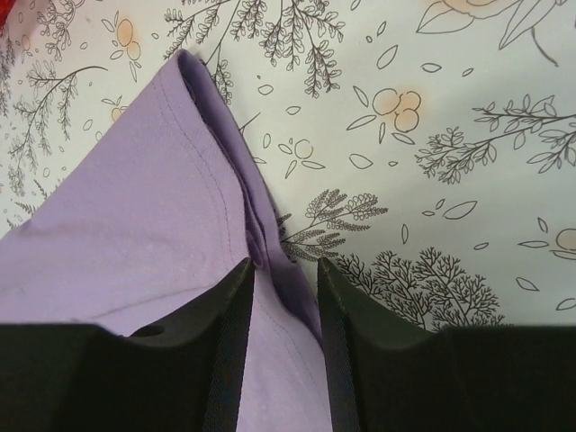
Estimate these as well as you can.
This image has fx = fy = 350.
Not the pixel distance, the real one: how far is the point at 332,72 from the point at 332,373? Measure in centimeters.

Around 10 cm, point to point.

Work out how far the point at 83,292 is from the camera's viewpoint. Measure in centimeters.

The depth is 25 cm.

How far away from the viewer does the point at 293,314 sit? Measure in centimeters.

About 16 cm.

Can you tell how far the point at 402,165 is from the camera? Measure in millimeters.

Somewhere near 125 mm.

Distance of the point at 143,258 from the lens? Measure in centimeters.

Somewhere near 20 cm.

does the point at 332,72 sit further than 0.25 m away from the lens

No.

